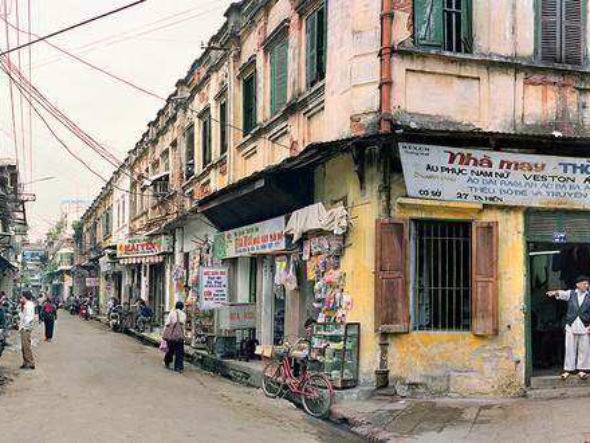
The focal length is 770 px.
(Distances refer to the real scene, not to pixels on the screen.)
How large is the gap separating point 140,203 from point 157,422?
26.0 m

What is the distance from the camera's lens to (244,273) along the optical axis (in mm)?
19478

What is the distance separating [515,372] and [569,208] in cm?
268

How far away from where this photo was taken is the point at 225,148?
66.2ft

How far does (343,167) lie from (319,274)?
6.17ft

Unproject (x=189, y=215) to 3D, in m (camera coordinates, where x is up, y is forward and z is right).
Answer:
(0.18, 23.08, -3.06)

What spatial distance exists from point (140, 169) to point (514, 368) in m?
27.2

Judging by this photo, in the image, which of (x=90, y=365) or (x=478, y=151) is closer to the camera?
(x=478, y=151)

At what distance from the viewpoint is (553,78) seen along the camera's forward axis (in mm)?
11603

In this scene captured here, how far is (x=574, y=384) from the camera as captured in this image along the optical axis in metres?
11.5

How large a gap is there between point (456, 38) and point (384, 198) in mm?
2710

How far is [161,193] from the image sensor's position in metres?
28.2

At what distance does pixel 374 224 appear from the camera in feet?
37.7

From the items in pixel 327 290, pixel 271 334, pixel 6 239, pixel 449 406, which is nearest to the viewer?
pixel 449 406

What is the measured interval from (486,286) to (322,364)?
2.79 m

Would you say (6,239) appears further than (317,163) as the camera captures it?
Yes

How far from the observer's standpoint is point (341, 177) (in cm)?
1271

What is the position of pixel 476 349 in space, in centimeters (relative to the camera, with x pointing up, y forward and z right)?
(-192, 1131, 272)

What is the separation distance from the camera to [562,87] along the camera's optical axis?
11.6m

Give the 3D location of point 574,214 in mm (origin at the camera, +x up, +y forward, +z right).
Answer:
(117, 11762, 4405)

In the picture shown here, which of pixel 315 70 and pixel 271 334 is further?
pixel 271 334

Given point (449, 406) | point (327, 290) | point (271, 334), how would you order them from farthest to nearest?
point (271, 334), point (327, 290), point (449, 406)

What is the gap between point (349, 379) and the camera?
37.7ft
